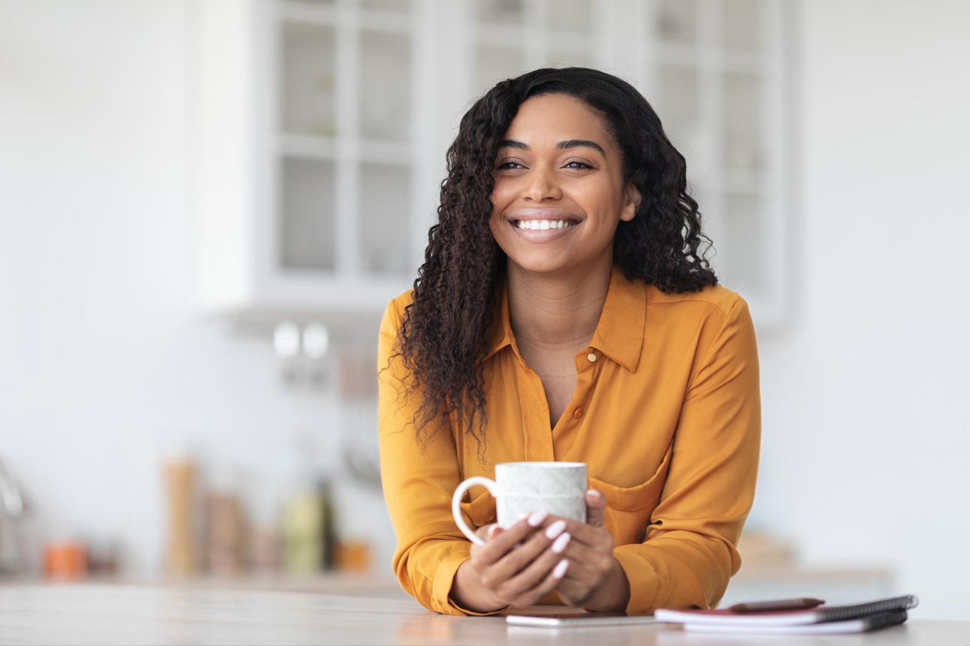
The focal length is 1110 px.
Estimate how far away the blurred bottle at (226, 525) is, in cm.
318.0
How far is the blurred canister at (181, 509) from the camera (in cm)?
313.9
